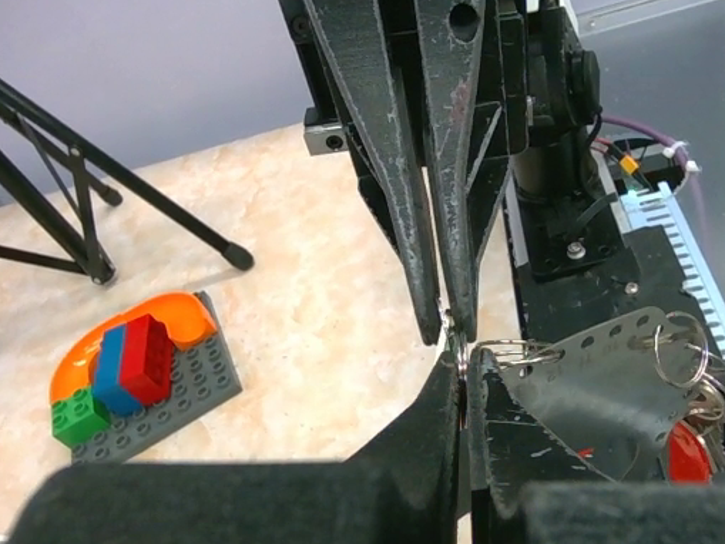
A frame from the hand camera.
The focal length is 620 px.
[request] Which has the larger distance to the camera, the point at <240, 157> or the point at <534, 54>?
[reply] The point at <240, 157>.
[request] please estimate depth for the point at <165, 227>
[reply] 27.2 inches.
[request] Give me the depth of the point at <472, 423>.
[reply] 3.8 inches.
